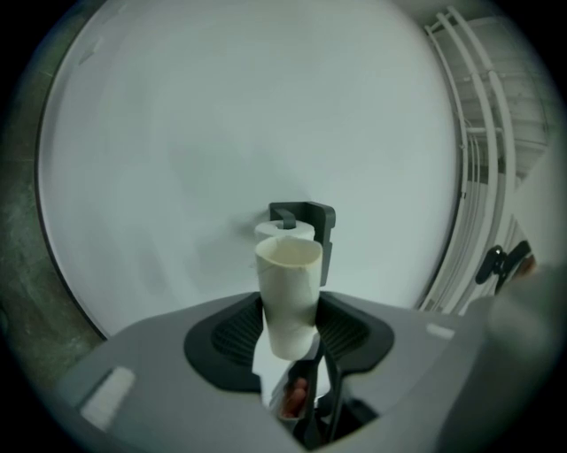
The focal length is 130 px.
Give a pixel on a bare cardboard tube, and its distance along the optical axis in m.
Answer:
[288, 295], 0.083 m

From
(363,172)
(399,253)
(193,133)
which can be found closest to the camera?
(193,133)

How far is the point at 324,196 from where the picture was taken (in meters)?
0.291

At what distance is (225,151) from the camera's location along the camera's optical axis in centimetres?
22.4

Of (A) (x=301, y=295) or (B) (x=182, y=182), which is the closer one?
(A) (x=301, y=295)

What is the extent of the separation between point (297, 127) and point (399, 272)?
64.9 cm

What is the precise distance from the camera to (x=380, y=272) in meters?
0.403

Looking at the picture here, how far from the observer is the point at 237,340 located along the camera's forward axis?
0.070 metres

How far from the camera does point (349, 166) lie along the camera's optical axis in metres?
0.288

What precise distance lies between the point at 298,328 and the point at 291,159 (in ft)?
0.901

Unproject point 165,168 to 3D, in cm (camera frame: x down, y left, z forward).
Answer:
(-11.3, 23.3, 19.9)

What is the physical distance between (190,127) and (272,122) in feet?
0.532

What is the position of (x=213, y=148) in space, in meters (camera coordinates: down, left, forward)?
(-0.149, 0.134, 0.216)

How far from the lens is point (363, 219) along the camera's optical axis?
0.330 metres

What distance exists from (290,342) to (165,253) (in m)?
0.303

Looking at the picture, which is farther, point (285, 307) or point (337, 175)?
point (337, 175)

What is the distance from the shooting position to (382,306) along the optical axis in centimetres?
6.6

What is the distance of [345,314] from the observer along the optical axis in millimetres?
70
